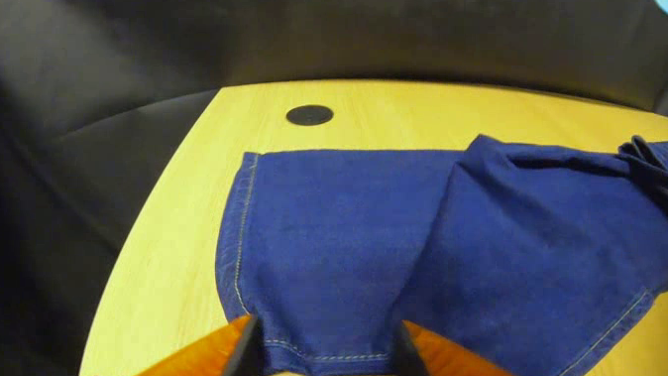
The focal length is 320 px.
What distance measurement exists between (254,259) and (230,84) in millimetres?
339

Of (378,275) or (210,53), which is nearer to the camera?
(378,275)

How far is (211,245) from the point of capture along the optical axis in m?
0.201

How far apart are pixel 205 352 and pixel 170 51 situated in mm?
428

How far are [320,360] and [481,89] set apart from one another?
447 millimetres

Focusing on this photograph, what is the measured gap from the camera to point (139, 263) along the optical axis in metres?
0.185

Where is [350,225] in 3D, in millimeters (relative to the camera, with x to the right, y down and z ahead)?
(11, 29, 210)

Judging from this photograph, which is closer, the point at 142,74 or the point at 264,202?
the point at 264,202

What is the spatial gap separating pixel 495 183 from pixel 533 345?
0.137 m

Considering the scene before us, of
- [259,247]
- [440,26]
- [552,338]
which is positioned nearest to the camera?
[552,338]

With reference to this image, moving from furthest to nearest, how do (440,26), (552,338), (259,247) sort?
(440,26), (259,247), (552,338)

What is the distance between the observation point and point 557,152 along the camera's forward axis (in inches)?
9.28

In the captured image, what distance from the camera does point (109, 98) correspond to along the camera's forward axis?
1.247 ft

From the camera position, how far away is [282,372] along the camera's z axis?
132 millimetres

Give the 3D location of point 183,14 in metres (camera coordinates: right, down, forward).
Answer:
(-0.197, -0.263, 0.326)

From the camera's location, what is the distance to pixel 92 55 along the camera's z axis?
32.6 centimetres

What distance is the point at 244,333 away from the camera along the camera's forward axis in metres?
0.122

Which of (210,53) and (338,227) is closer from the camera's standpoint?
(338,227)

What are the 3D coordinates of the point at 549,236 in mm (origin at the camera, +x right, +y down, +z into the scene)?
(150, 36, 182)

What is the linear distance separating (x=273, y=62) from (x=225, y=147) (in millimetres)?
183

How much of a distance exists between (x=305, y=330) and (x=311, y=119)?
10.03 inches

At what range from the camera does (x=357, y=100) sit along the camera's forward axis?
0.376 metres

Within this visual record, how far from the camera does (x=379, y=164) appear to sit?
0.860ft
